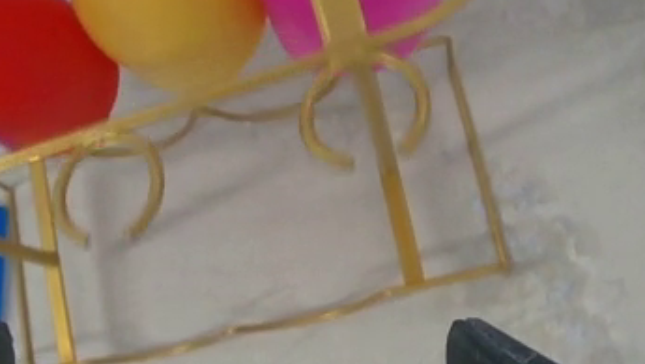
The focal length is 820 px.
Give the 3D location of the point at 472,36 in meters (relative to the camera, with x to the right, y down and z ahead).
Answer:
(0.099, -0.098, 0.575)

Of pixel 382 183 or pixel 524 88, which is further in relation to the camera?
pixel 524 88

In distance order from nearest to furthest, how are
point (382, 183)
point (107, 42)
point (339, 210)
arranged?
point (107, 42)
point (382, 183)
point (339, 210)

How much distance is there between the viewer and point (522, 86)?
1.843 feet

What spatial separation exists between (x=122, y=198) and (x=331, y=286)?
16.7cm

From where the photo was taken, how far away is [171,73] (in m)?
0.371

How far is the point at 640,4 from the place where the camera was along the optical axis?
0.563m

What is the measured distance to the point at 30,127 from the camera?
36.2 centimetres

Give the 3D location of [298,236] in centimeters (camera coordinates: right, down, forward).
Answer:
(-1.8, 3.8, 55.8)

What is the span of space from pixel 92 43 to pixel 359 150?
0.235 metres

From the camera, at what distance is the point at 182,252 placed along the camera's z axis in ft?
1.864

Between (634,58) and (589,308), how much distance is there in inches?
6.54

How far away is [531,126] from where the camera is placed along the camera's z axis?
0.554m

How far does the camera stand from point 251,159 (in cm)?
57.7

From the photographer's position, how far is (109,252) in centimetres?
57.6

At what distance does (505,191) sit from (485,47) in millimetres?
101

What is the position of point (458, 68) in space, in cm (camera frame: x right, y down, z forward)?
(9.0, -7.6, 57.1)

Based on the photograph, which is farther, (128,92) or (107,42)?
(128,92)

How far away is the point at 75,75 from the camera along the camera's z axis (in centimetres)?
36.9

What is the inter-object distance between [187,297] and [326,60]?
36.3 cm

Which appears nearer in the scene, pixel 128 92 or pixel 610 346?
pixel 610 346

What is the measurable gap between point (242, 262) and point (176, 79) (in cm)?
20.9

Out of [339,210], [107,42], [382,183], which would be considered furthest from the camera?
[339,210]
